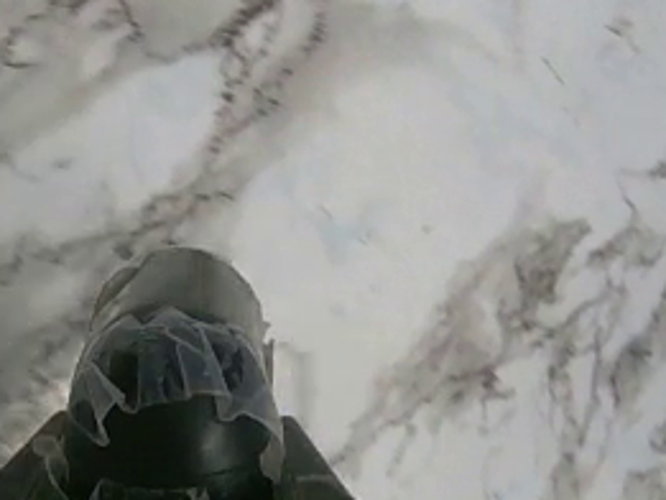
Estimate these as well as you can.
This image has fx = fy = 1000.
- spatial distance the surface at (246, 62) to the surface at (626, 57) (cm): 16
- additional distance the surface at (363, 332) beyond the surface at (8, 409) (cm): 7
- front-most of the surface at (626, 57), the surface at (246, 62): surface at (246, 62)
